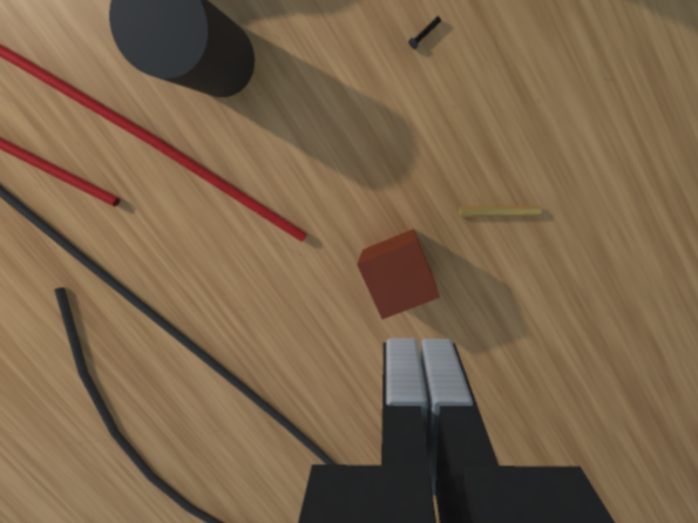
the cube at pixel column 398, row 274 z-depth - 16.7 cm
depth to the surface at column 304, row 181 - 19.0 cm
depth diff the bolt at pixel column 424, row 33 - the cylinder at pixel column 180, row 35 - 2.5 cm
